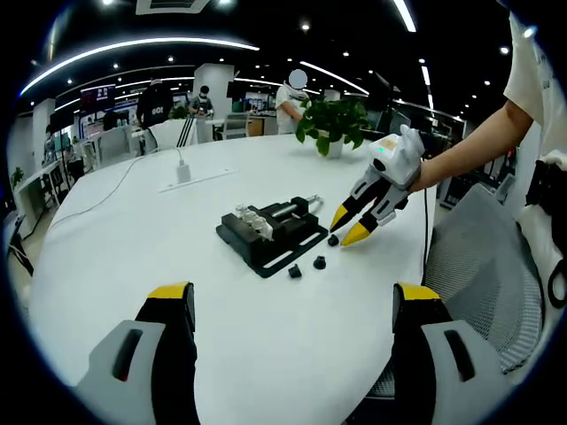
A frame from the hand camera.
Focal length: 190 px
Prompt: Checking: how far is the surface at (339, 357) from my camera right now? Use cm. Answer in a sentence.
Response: Measured from the camera, the surface at (339, 357) is 14.1 cm away.

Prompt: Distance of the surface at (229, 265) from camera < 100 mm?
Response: No.

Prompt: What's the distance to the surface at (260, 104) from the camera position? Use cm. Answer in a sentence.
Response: The distance from the camera to the surface at (260, 104) is 541.6 cm.

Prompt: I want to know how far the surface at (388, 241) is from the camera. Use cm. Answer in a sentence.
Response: Along the camera's viewing axis, the surface at (388, 241) is 32.2 cm out.

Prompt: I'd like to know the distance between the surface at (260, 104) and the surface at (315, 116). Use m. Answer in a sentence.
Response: The vector from the surface at (260, 104) to the surface at (315, 116) has a length of 5.624 m.

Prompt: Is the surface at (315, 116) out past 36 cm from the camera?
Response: Yes.

